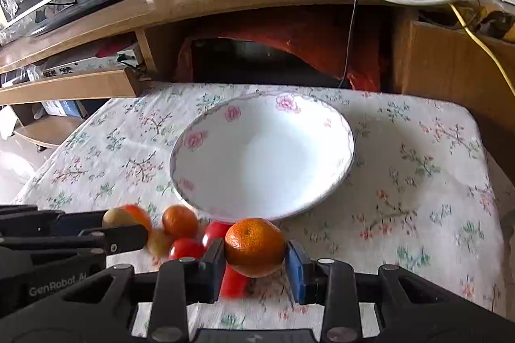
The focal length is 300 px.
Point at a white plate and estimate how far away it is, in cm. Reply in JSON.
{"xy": [261, 154], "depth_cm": 31.9}
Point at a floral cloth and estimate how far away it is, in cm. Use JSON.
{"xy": [414, 203], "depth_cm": 24.4}
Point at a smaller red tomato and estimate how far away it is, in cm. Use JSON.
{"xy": [183, 246], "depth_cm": 24.0}
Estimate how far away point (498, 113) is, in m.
0.30
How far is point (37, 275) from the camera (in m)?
0.10
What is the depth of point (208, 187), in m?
0.29
